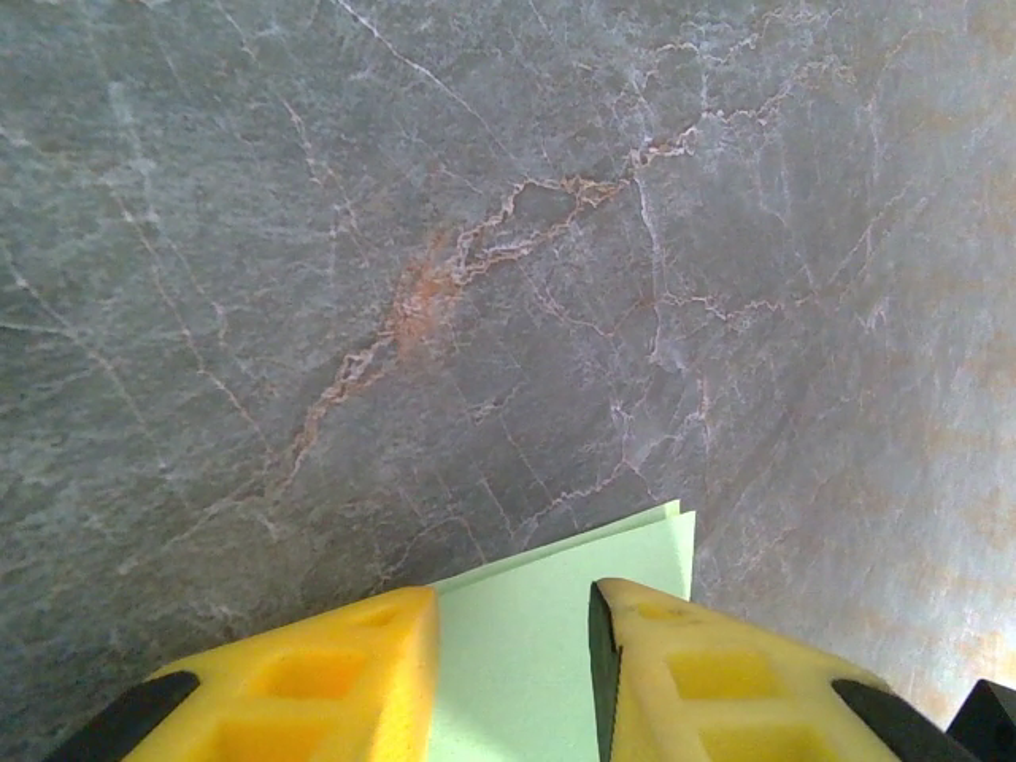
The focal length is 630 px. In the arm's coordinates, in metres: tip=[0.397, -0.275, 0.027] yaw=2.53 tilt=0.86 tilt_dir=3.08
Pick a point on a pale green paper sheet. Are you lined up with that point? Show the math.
Pale green paper sheet: at (513, 675)
Spot straight below the gripper: (453, 591)
Error right in the picture ~ 0.014 m
Error up in the picture ~ -0.020 m
Picture right, in the arm's axes = (cos(yaw), sin(yaw)) = (cos(2.53), sin(2.53)) = (-0.819, 0.574)
Picture up, in the arm's axes = (-sin(yaw), cos(yaw)) = (-0.574, -0.819)
Move = error right * picture right + error up * picture up = 0.014 * (-0.819, 0.574) + (-0.020) * (-0.574, -0.819) = (0.000, 0.024) m
Target = tip + move = (0.397, -0.275) + (0.000, 0.024) = (0.397, -0.251) m
Length of the move = sqrt(0.000**2 + 0.024**2) = 0.024 m
Lined up (within 0.02 m)? 0.024 >= 0.02, so no
